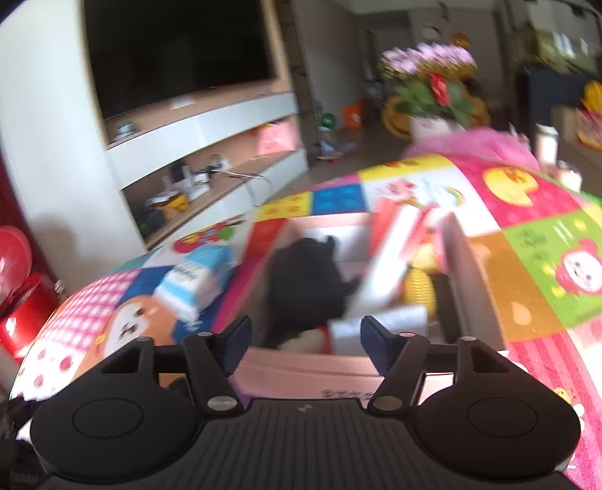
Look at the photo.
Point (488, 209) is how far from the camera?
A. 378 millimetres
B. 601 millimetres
A
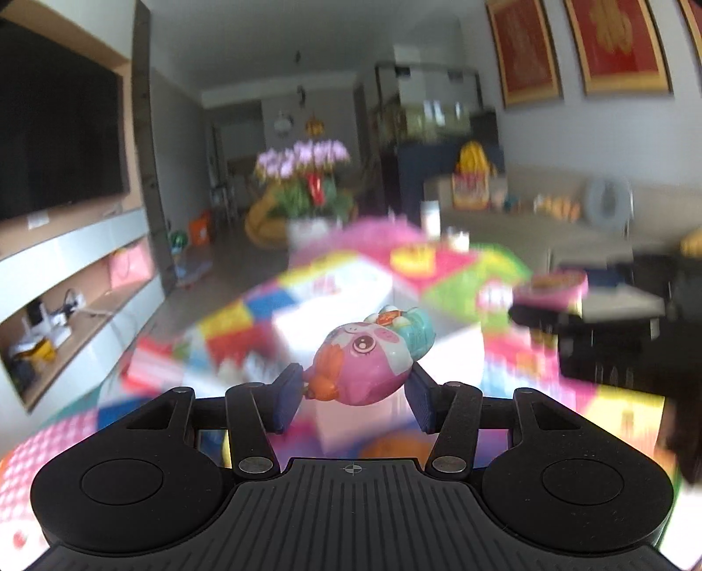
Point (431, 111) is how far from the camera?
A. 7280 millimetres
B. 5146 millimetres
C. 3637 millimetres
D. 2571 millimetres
D
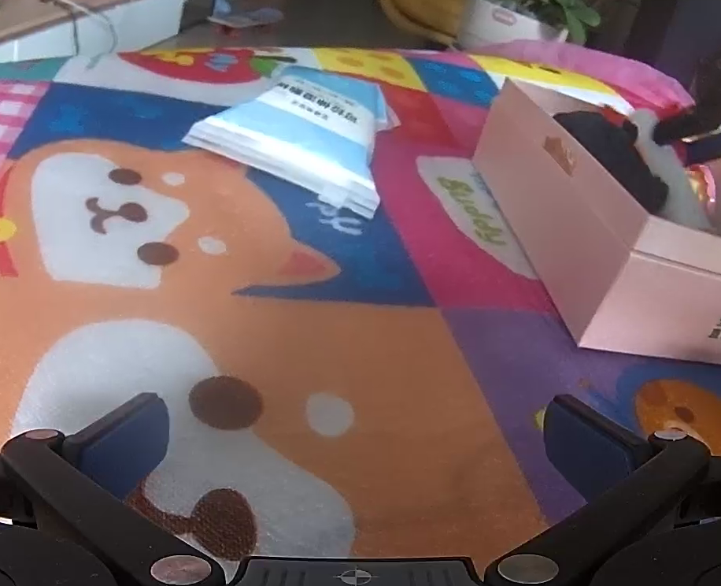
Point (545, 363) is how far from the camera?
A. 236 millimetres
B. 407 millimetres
A
